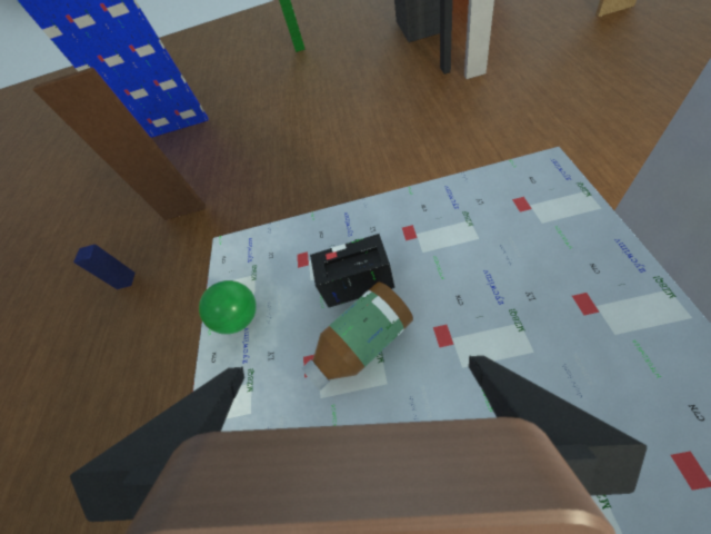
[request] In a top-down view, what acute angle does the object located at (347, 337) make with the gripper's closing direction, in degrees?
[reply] 38°
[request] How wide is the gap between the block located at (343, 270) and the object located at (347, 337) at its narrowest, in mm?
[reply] 9 mm
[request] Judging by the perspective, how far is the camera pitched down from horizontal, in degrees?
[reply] 54°
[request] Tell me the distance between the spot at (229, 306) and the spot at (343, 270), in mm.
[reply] 138 mm
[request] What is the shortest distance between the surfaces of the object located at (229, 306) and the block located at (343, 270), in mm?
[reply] 84 mm
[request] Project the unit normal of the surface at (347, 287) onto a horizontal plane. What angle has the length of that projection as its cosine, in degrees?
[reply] 0°
